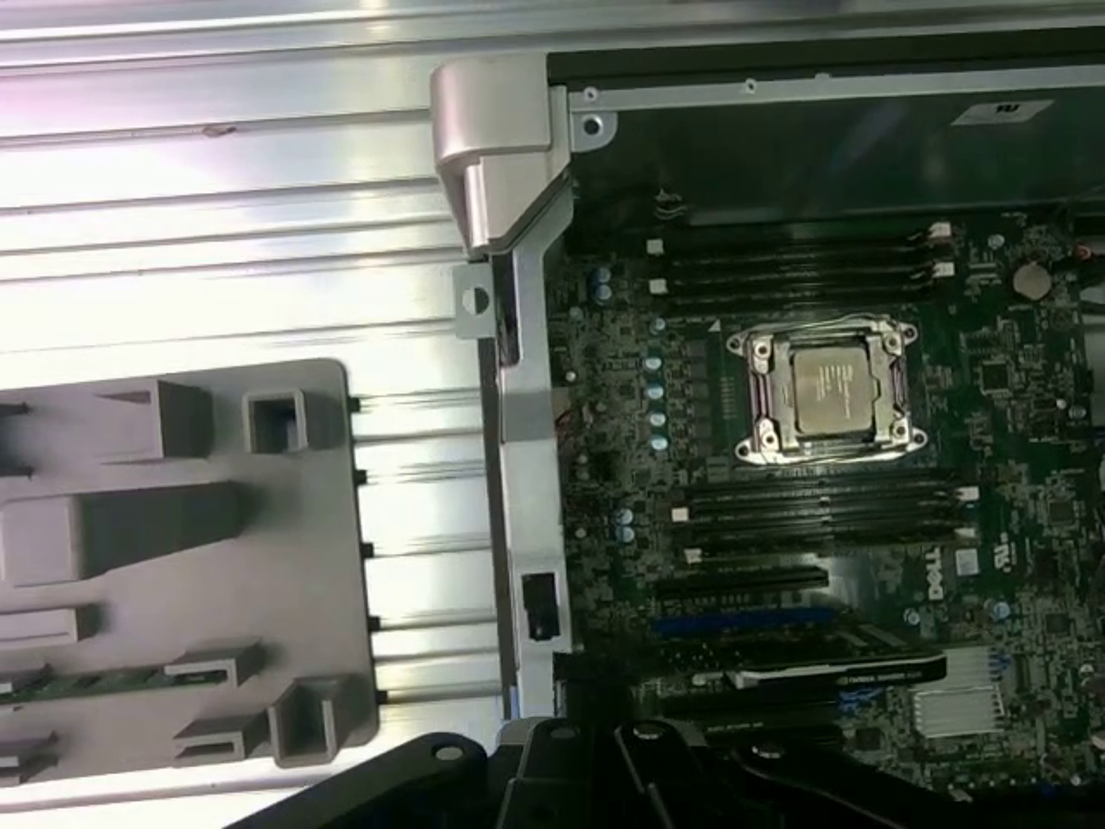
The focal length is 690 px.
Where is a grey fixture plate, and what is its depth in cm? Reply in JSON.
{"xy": [311, 570], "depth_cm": 36.3}
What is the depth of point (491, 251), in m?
0.221
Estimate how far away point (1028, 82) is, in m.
0.215
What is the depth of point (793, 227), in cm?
36.0
